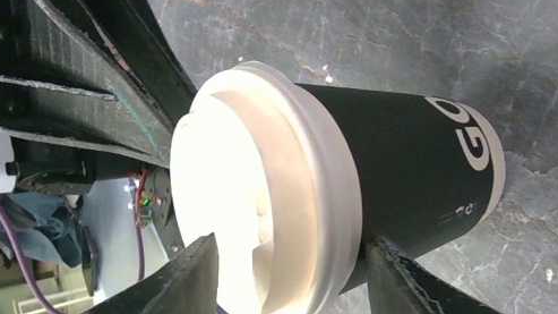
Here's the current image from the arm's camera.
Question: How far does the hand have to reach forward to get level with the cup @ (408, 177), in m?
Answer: 0.022 meters in the pointing direction.

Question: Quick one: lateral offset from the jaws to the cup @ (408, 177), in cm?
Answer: Roughly 3.8 centimeters to the right for the cup @ (408, 177).

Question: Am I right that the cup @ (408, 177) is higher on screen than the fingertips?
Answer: Yes.

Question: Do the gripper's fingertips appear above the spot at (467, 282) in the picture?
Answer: Yes.

